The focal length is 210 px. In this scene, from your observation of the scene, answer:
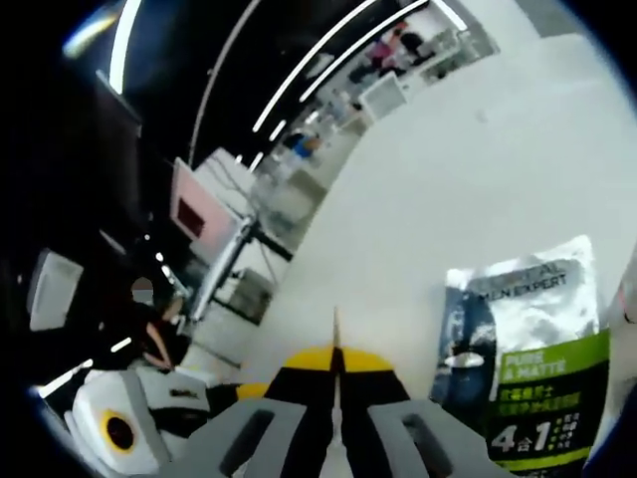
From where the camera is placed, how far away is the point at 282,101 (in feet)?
11.061

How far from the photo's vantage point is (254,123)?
11.549 ft

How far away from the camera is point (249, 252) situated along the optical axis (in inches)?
65.99

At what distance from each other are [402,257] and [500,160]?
15.7 centimetres

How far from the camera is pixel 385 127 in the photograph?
0.617m

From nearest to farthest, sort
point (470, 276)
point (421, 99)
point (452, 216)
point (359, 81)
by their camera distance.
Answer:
1. point (470, 276)
2. point (452, 216)
3. point (421, 99)
4. point (359, 81)

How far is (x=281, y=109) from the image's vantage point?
347.4 cm

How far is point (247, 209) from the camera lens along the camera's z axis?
3.466 metres

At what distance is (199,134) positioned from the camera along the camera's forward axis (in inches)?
104.99

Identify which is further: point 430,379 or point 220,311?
point 220,311

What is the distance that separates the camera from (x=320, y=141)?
253.3cm

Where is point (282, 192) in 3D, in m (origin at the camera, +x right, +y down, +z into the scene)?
(-0.807, -0.913, 3.293)

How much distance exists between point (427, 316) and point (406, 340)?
2.4 cm

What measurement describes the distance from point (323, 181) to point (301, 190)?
2.113 feet

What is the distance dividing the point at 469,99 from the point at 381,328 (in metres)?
0.469

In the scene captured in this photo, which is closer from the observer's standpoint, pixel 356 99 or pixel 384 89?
pixel 384 89

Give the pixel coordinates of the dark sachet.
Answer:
[527,348]

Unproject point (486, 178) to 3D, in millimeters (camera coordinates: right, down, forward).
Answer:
(158, -72, 166)
